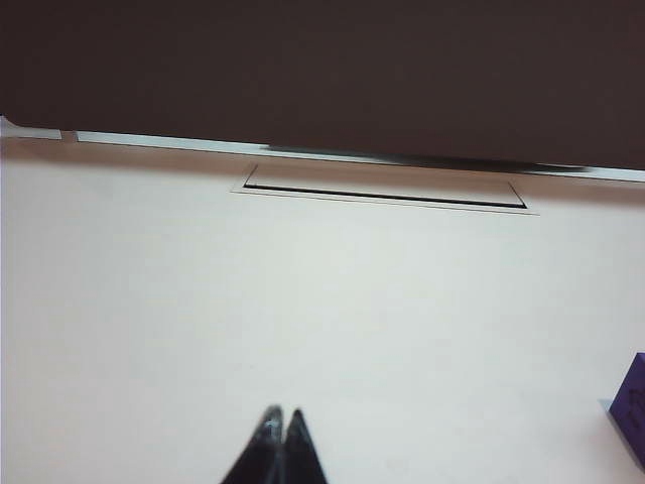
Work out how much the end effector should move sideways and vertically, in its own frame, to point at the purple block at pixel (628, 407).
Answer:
right: 0.193 m; down: 0.149 m
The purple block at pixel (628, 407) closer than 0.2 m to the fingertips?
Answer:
no
